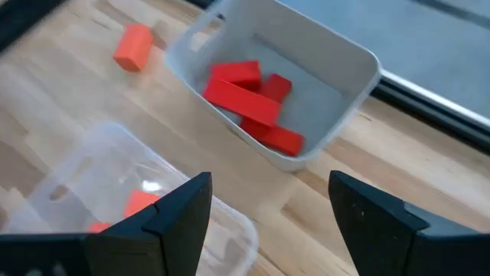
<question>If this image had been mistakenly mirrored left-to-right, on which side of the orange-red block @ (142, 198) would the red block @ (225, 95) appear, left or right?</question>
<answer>left</answer>
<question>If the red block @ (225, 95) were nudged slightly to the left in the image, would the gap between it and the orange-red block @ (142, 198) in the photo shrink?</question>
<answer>yes</answer>
